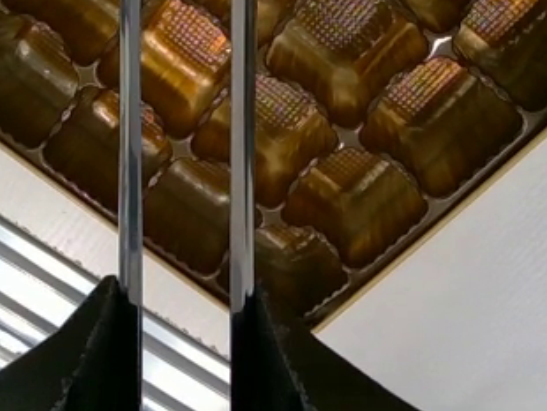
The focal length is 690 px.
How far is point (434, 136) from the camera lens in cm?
27.2

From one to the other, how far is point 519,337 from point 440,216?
0.120m

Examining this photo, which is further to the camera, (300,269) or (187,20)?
(300,269)

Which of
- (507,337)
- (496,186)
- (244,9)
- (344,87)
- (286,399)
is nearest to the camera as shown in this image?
(286,399)

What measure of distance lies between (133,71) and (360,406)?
0.321ft

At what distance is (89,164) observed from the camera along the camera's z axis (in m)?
0.271

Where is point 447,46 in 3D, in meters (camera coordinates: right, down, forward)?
(0.055, -0.051, 0.228)

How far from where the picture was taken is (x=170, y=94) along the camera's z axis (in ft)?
0.889

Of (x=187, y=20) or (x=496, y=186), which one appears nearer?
(x=187, y=20)

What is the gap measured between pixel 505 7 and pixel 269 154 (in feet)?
0.337

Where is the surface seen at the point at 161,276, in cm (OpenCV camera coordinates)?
(-5.7, 3.6, 34.7)

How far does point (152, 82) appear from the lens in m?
0.271

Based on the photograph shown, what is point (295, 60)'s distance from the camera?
0.839 feet

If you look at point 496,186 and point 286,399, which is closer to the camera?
point 286,399

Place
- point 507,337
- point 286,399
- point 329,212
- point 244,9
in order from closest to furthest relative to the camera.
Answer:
1. point 286,399
2. point 244,9
3. point 329,212
4. point 507,337

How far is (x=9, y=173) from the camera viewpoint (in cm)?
32.8

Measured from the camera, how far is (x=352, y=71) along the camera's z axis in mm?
258

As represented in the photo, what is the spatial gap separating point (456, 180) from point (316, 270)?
0.066 m

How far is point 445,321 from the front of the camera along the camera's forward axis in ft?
1.127

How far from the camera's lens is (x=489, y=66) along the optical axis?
27.1 cm

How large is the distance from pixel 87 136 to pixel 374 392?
211 mm

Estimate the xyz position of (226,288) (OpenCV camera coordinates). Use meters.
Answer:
(-0.020, 0.034, 0.285)
